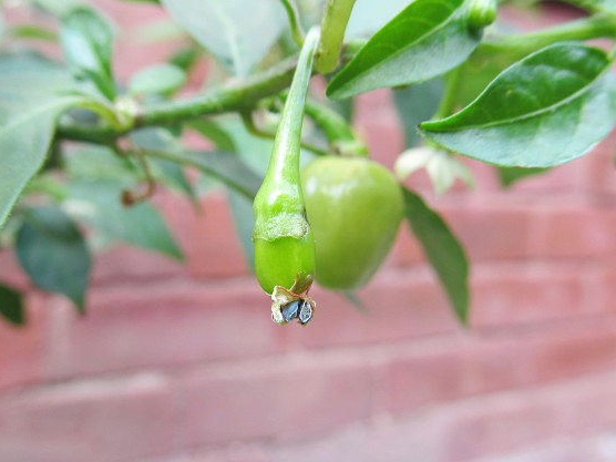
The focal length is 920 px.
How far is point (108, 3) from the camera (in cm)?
83.2
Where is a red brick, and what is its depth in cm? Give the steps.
Pixel: (171, 327)
Edge pixels: (60, 334), (268, 316)
Span in pixels = √((268 - 60)² + (334 - 316)²) = 209 px
True span ≈ 20.0 cm
Distance = focal length × true span / span in pixels = 920 × 20.0 / 209 = 88.0 cm
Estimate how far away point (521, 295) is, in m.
1.11
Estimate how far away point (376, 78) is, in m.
0.32
